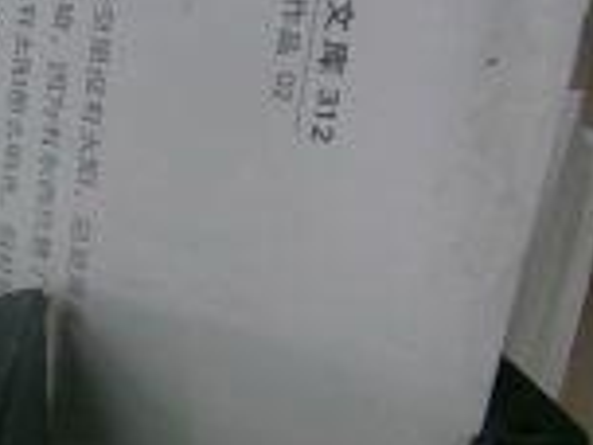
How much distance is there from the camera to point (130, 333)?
9.4cm

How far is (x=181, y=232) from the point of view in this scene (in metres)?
0.092

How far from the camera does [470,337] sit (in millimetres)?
81

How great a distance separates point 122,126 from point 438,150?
0.113 feet

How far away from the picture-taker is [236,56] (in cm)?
9.0

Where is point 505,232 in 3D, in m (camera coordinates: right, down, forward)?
(0.018, 0.001, 0.080)

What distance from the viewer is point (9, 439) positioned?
7.2 cm

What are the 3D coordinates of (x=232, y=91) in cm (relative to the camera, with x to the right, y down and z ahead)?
(-0.7, -1.3, 9.0)

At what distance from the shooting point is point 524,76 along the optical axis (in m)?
0.079

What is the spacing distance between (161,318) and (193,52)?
2.9 cm

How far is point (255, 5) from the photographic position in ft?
0.293

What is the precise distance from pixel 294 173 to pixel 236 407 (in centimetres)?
2.5

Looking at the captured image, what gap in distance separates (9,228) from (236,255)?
3.3 centimetres

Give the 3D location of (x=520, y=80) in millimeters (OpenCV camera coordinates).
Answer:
(18, -12, 80)

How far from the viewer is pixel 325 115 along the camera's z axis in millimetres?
86

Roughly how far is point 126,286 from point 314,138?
1.04 inches

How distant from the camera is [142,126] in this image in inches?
3.69
